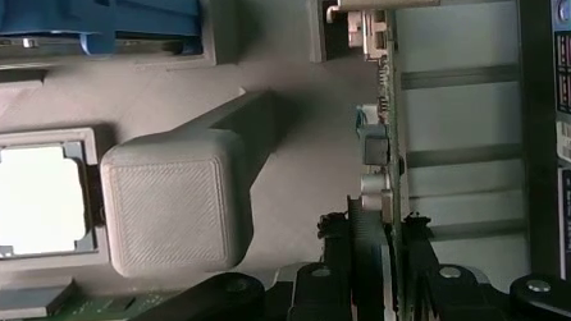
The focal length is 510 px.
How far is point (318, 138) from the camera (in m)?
0.244
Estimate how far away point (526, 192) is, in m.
0.244
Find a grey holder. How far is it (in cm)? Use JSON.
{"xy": [178, 183], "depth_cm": 10.4}
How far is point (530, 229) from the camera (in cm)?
24.3
